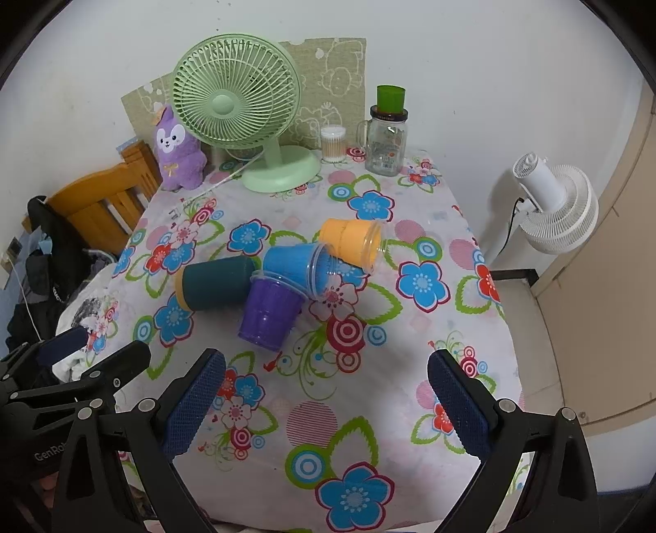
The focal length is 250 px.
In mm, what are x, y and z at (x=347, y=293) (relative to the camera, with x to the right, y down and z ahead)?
(29, 18, 343)

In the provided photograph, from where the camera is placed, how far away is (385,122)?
1.284ft

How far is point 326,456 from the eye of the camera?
0.23 metres

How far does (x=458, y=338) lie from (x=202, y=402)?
0.31m

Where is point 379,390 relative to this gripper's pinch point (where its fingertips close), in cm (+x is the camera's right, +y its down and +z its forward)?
(6.2, 9.2, 14.1)

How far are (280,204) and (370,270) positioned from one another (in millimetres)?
220

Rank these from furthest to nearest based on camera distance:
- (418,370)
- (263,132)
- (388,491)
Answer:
(263,132)
(418,370)
(388,491)

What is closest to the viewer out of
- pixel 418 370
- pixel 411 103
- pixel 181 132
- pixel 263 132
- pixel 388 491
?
pixel 388 491

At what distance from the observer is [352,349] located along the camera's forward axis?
0.30 m

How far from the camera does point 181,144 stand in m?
0.43

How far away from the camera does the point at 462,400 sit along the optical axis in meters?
0.07

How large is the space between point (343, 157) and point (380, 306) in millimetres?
374

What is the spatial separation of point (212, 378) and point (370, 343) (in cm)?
23.5

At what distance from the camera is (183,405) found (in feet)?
0.23

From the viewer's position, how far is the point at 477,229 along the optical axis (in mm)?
805

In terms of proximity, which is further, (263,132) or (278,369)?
(263,132)

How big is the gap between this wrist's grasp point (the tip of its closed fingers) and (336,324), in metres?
0.19

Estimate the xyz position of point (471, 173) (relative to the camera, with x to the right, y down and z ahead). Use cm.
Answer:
(43.5, -32.0, 61.7)

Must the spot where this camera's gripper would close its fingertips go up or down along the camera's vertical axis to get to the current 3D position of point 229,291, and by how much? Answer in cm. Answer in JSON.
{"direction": "up", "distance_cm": 2.2}

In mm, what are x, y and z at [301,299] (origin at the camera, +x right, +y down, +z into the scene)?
(-29, 22, 295)

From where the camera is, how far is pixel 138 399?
10.40 inches

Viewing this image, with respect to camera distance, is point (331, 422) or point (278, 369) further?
point (278, 369)

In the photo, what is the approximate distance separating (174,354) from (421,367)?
335mm

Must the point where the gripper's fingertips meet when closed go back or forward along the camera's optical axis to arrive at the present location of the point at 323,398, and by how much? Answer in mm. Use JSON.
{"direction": "forward", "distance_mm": 140}

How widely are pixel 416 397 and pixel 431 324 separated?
0.10 m

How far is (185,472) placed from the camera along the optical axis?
21.3 cm

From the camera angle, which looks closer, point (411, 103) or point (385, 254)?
point (385, 254)
